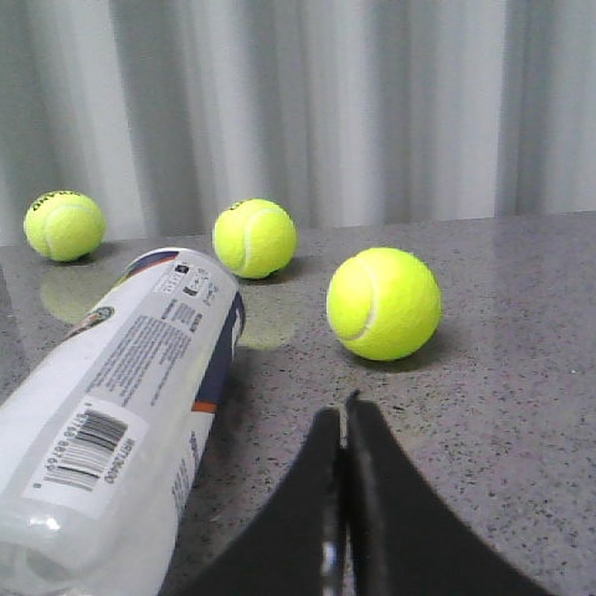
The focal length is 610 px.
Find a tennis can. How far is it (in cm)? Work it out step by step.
Location: (106, 411)
Edges: (4, 402), (199, 464)
Size in pixels = √((199 - 4)² + (464 - 402)²) = 205 px
Real size ≈ 6.9 cm
Distance from the camera = focal length · real size / size in pixels = 610 · 6.9 / 205 = 20.5 cm
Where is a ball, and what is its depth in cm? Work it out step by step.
Location: (384, 304)
Edges: (327, 304), (442, 304)
Size in pixels = 442 - 327 = 115 px
Real size ≈ 6.7 cm
Distance from the camera = focal length · real size / size in pixels = 610 · 6.7 / 115 = 35.5 cm
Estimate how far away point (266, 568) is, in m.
0.07
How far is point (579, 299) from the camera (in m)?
0.44
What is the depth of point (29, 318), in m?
0.46
